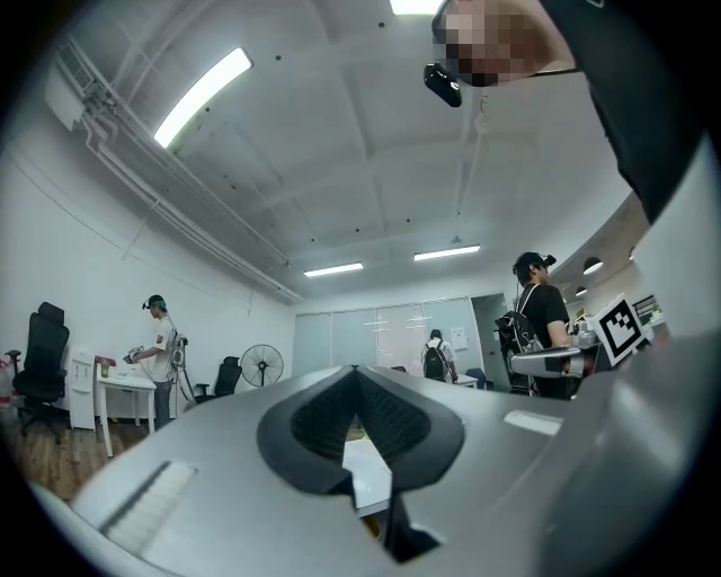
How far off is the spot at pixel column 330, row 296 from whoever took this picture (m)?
4.735 metres
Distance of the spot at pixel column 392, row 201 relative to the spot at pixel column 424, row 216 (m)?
0.829 metres
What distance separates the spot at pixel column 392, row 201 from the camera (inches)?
117.9 inches
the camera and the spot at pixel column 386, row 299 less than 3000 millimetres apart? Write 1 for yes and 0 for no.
0
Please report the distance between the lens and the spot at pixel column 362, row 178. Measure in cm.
256.7 centimetres
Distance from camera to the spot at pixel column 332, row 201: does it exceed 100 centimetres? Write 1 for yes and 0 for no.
1
